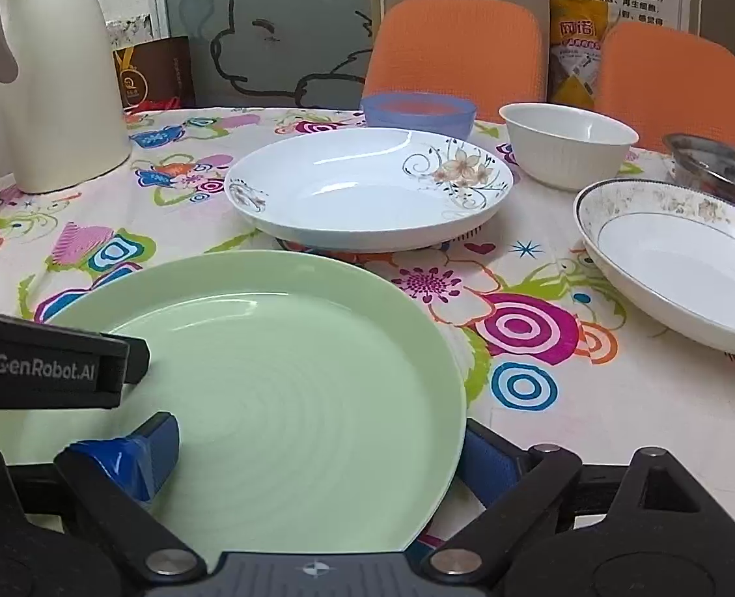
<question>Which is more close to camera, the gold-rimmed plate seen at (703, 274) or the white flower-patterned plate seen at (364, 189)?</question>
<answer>The gold-rimmed plate.</answer>
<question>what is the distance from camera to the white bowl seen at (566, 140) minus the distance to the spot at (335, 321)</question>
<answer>0.12 m.</answer>
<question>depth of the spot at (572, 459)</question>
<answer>0.09 m.</answer>
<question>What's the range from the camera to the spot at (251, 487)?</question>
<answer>0.13 m.</answer>
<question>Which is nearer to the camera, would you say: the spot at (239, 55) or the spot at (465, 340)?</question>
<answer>The spot at (465, 340).</answer>
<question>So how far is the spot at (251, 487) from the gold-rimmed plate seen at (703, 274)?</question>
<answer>0.28 m.</answer>
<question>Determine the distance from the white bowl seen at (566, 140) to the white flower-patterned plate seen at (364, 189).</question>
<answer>0.15 m.</answer>
